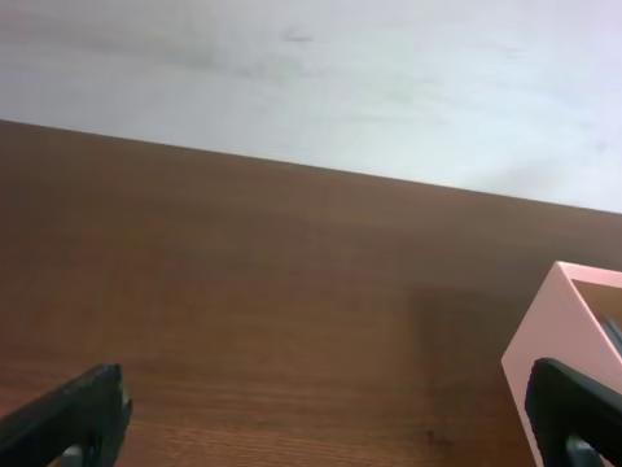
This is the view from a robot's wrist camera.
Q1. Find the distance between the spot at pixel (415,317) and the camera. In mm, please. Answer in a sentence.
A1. From where the picture was taken, the spot at pixel (415,317) is about 371 millimetres away.

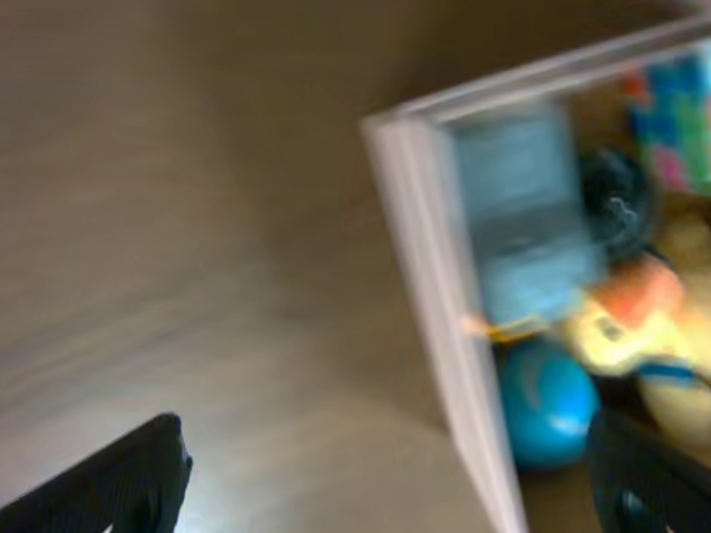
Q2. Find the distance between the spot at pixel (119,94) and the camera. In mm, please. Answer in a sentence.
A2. From where the picture was taken, the spot at pixel (119,94) is about 220 millimetres away.

